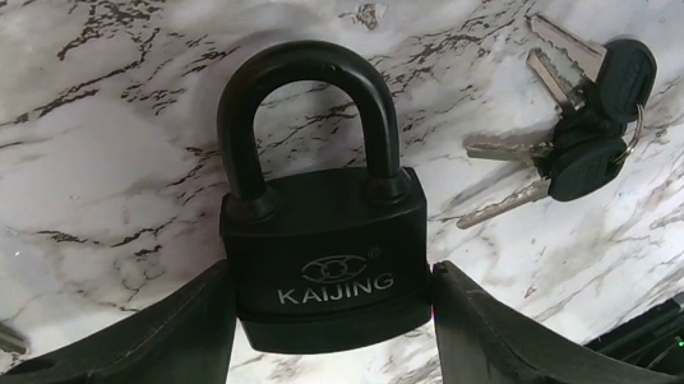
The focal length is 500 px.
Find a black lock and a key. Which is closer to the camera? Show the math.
Black lock: pixel (326, 246), depth ≈ 12.4 cm
Key: pixel (622, 68), depth ≈ 16.1 cm
Compare the depths: 12.4 < 16.1
Closer: black lock
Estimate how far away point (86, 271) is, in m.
0.130
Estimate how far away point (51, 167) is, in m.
0.109
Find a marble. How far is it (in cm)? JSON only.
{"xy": [93, 45], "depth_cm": 9.8}
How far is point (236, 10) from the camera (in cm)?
10.5
